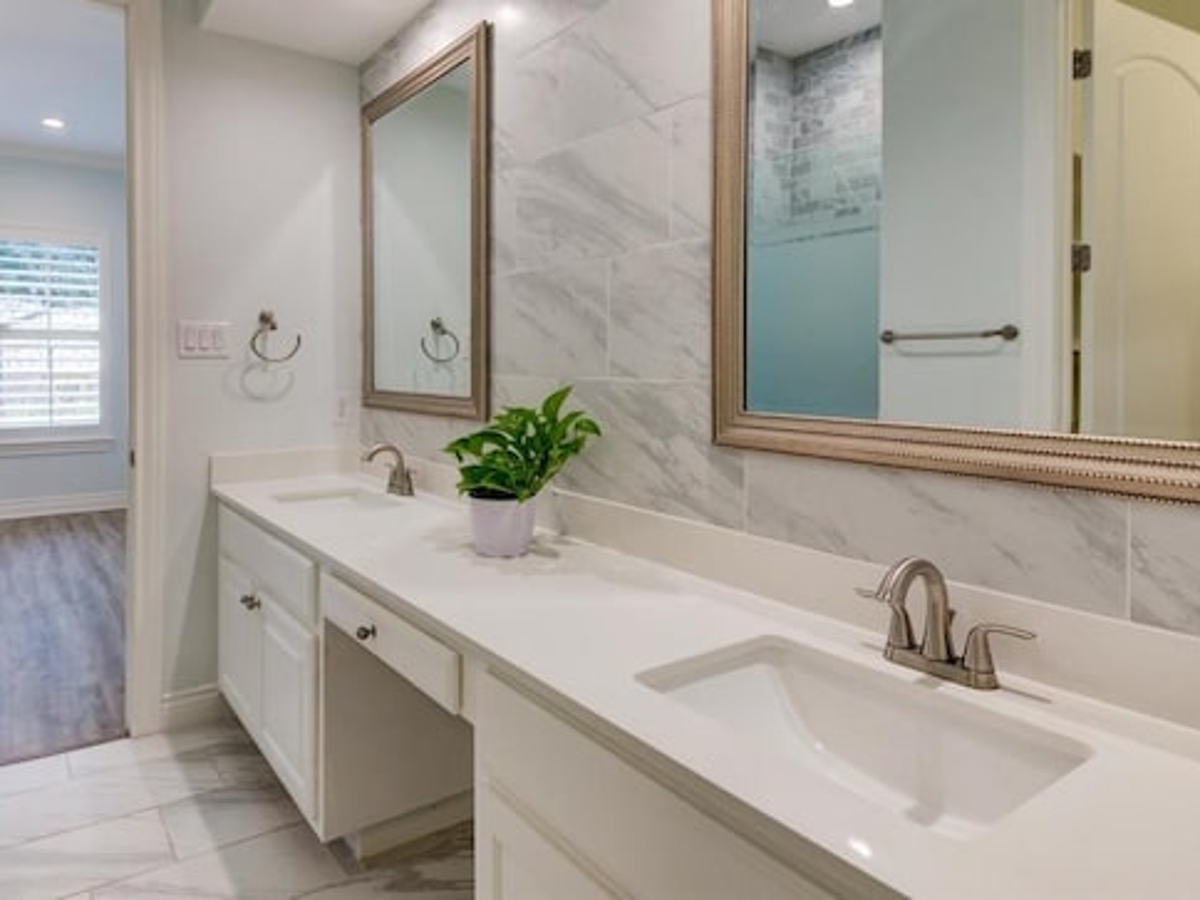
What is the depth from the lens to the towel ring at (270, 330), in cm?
259.0
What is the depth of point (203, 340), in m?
2.482
